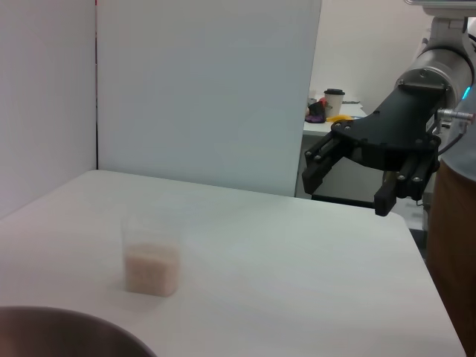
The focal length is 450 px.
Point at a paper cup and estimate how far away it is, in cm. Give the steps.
Location: (334, 101)
Edge pixels: (334, 88), (334, 115)
Span in pixels = 115 - 88 = 27 px
Real span ≈ 11.5 cm
Depth = focal length * real span / span in pixels = 450 * 11.5 / 27 = 191.7 cm
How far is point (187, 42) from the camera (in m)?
0.80
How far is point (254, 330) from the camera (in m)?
0.45
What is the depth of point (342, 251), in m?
0.64
